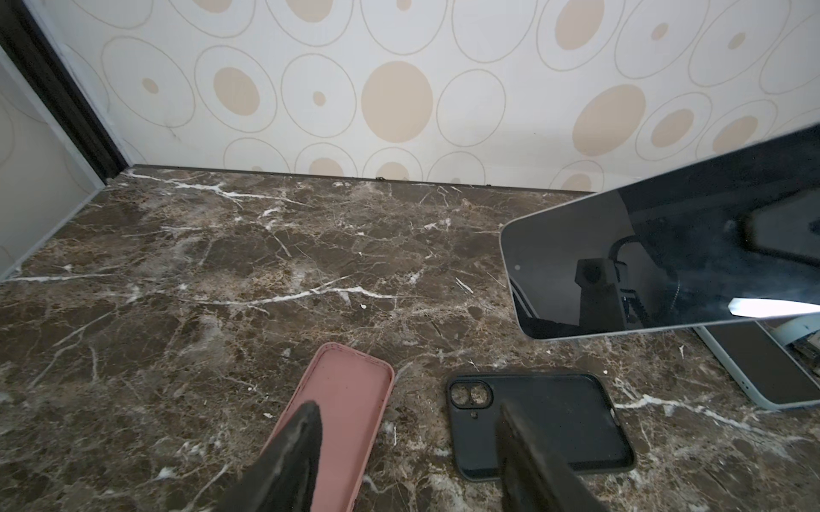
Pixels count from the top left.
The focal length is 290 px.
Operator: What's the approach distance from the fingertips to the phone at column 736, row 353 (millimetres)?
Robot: 157
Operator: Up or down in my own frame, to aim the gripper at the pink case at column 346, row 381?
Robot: down
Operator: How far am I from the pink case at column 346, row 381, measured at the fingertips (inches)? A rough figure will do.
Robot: 7
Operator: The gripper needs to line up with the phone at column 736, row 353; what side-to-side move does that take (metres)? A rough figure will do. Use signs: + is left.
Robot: -0.34
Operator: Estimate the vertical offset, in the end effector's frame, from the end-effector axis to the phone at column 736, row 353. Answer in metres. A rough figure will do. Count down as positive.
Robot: 0.13
